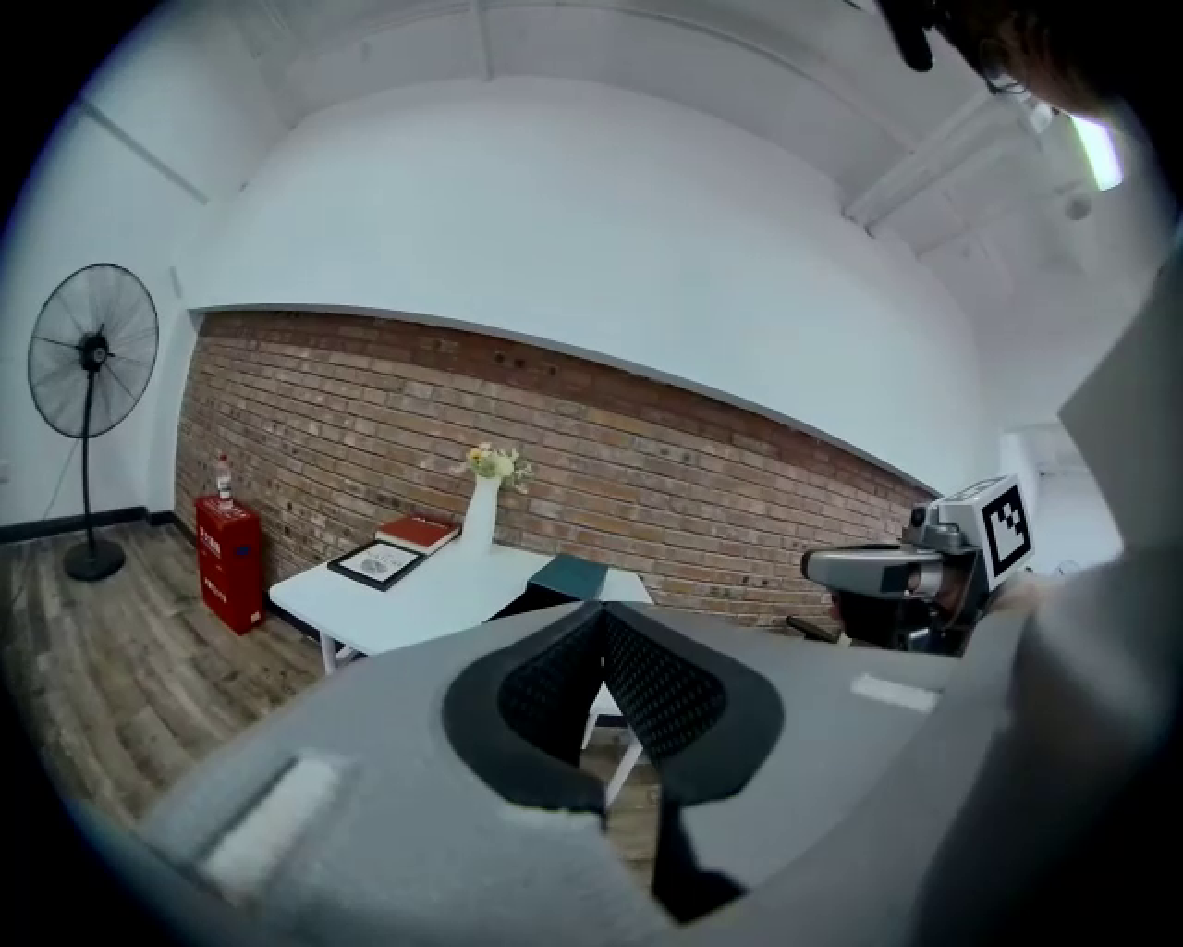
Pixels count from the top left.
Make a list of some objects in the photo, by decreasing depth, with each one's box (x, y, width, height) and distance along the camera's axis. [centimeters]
- white vase: [457, 475, 44, 80], 78.9 cm
- flower bouquet: [455, 442, 77, 113], 77.8 cm
- red book: [375, 514, 85, 41], 72.4 cm
- dark green book: [490, 555, 118, 65], 63.3 cm

